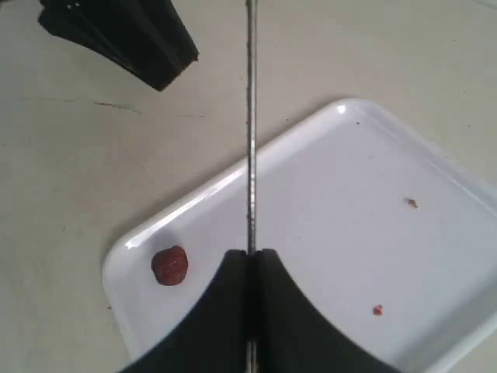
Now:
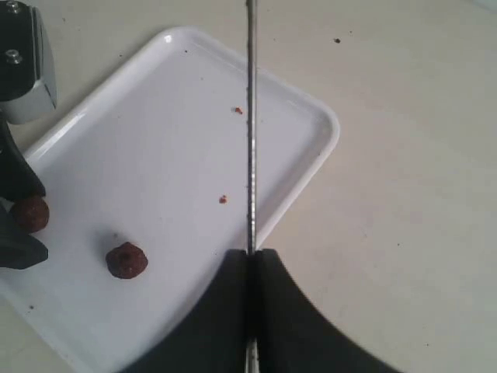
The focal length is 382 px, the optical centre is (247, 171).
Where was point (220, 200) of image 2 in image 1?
[374, 311]
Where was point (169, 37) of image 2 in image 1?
[343, 107]
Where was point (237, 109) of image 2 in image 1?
[411, 201]
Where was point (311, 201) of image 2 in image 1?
out of view
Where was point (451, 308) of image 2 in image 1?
out of view
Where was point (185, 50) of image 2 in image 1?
[357, 122]
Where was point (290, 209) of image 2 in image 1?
[467, 351]
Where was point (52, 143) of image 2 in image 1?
[204, 197]
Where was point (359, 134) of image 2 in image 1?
out of view
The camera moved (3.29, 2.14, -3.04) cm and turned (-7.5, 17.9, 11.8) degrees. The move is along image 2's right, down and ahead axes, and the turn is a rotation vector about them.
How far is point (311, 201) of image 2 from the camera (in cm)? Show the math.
In image 1: out of view, so can't triangulate
Estimated depth ≈ 28.9 cm
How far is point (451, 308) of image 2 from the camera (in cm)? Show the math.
In image 1: out of view, so can't triangulate
Estimated depth ≈ 25.7 cm
